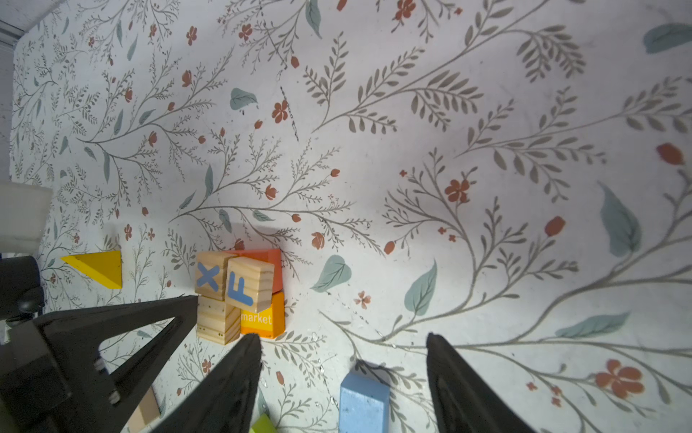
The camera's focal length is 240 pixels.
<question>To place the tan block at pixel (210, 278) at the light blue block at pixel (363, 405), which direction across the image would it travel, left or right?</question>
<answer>right</answer>
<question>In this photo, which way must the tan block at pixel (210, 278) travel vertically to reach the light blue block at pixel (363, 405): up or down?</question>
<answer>down</answer>
